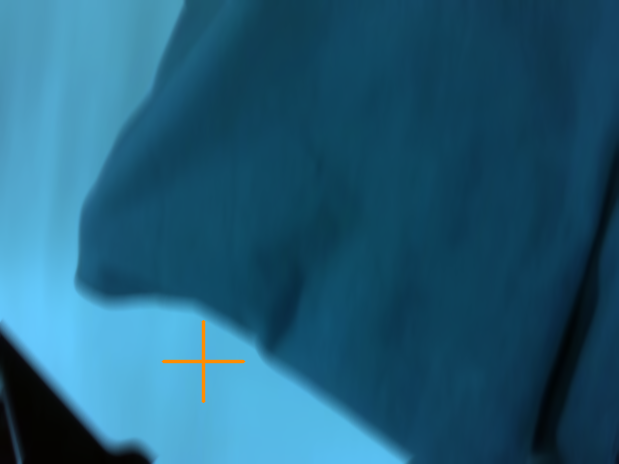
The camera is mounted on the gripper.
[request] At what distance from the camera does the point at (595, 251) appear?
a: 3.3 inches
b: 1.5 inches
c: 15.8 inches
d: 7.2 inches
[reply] d
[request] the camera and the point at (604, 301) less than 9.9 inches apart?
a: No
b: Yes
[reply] b
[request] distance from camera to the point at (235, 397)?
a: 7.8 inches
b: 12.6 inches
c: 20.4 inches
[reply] b
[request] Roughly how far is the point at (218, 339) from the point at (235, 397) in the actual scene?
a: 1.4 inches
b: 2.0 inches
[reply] a
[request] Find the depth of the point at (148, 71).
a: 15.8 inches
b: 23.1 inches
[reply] a
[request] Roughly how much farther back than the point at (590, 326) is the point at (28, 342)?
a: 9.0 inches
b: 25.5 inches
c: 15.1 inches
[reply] c
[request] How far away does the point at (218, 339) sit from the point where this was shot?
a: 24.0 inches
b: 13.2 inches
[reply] b
